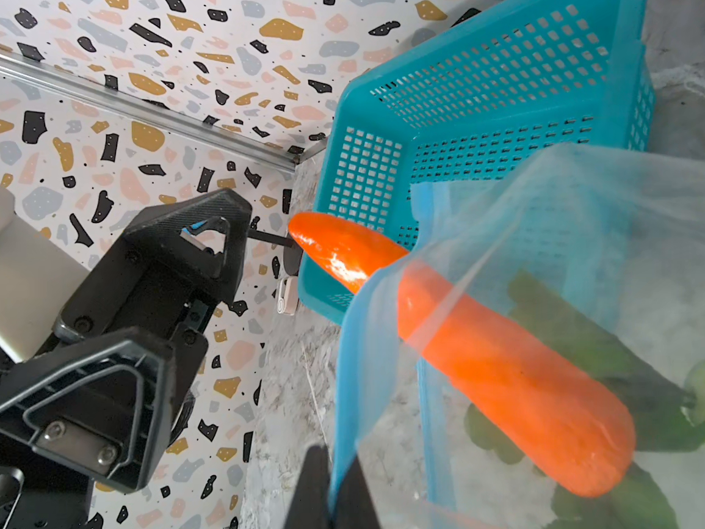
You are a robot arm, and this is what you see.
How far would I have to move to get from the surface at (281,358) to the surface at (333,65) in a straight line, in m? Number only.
0.485
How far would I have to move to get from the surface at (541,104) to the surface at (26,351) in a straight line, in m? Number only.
0.404
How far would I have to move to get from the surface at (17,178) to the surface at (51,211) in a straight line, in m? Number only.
0.074
